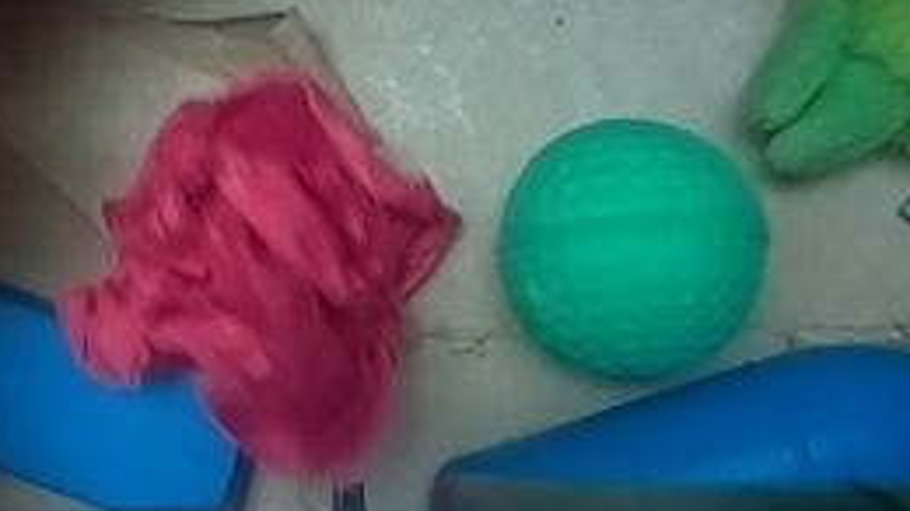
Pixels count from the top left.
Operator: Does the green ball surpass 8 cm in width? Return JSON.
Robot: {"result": false}
